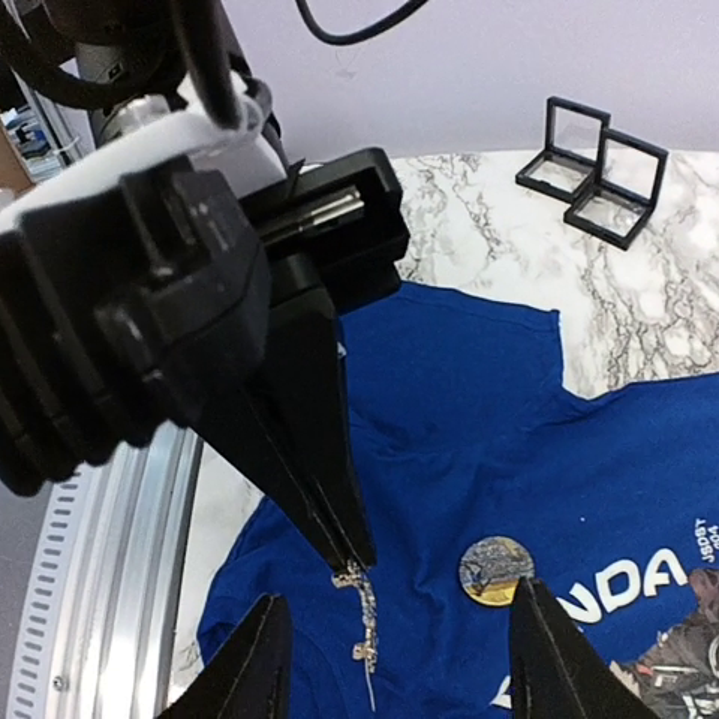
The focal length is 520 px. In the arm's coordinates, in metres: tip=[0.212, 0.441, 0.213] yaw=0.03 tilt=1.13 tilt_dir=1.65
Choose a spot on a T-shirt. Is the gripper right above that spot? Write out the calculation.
T-shirt: pixel (689, 513)
Going straight down, the gripper lands at: (423, 675)
Error right in the image ≈ 0.173 m
Error up in the image ≈ 0.078 m
Image right, in the arm's axes = (cos(yaw), sin(yaw)) = (cos(0.03), sin(0.03)) = (1.000, 0.030)
Image up, in the arm's axes = (-sin(yaw), cos(yaw)) = (-0.030, 1.000)
Move = error right × image right + error up × image up = 0.173 × (1.000, 0.030) + 0.078 × (-0.030, 1.000) = (0.171, 0.083) m
Target = tip + move = (0.212, 0.441) + (0.171, 0.083) = (0.383, 0.524) m
Distance to move = √(0.171² + 0.083²) = 0.190 m
Lined up (within 0.02 m)? 0.190 ≥ 0.02, so no
